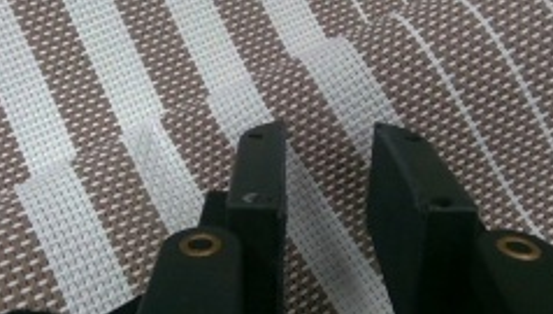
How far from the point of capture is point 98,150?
131 mm

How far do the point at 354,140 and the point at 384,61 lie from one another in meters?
0.023

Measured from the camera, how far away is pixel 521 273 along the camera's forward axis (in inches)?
2.45

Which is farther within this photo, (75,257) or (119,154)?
(119,154)

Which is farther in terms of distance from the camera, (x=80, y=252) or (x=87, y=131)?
(x=87, y=131)

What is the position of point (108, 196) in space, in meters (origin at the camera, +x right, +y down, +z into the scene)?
(-0.035, 0.008, 0.104)

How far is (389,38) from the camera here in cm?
12.9

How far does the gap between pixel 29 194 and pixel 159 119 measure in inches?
1.42

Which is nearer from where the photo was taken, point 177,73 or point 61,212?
point 61,212

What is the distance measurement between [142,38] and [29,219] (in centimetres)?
5.8

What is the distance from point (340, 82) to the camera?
4.72 inches

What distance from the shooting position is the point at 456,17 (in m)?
0.133

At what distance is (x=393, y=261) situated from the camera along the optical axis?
83 mm

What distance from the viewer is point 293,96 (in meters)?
0.120

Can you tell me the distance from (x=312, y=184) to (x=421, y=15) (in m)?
0.059

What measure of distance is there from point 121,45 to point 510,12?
106mm

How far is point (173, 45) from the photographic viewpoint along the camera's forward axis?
0.143 meters

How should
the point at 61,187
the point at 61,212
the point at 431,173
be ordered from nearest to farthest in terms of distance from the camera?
the point at 431,173
the point at 61,212
the point at 61,187

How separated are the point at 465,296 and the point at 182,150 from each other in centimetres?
6.5

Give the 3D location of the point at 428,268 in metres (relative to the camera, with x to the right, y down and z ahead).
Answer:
(0.021, 0.016, 0.071)

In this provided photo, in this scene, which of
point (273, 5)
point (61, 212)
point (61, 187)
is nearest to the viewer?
point (61, 212)

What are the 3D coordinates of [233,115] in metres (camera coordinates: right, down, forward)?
(-0.010, -0.010, 0.116)

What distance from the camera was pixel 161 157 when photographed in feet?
0.364
